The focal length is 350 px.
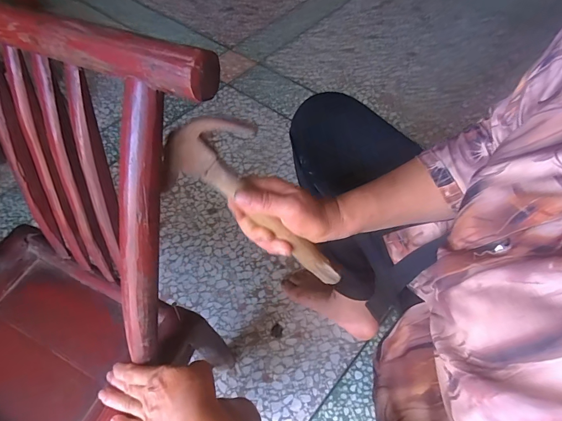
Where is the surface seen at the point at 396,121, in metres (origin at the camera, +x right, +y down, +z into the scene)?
(0.350, -0.272, 1.077)

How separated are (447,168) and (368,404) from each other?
1.638 ft

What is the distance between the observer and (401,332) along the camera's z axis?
1.170ft

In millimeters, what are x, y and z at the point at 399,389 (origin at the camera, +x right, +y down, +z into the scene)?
(112, 171, 336)

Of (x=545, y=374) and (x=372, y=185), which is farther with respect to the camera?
(x=372, y=185)

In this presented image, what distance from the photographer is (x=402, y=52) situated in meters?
1.27

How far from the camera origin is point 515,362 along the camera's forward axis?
176 millimetres

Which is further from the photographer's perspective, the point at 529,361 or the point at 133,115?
the point at 133,115

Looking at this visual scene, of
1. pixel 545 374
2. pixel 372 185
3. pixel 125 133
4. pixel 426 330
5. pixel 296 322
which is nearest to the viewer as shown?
pixel 545 374

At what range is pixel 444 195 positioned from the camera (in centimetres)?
37.4

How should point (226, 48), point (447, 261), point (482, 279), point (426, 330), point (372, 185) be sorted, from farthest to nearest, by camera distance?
1. point (226, 48)
2. point (372, 185)
3. point (426, 330)
4. point (447, 261)
5. point (482, 279)

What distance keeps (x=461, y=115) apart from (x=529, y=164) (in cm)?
97.5

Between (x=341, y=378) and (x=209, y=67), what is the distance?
636mm

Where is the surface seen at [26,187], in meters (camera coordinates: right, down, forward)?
(-0.320, -0.030, 0.436)

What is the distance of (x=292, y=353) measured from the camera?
718 mm

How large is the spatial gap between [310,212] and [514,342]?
0.658ft

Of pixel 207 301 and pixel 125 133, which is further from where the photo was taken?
pixel 207 301

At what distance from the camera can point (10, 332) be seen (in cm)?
48.2

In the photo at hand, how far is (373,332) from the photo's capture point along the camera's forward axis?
2.200 feet

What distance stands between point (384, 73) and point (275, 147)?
19.40 inches

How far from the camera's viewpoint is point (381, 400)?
13.29 inches

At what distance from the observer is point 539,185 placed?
21.3 centimetres

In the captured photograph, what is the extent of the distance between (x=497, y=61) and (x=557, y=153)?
1.25 meters
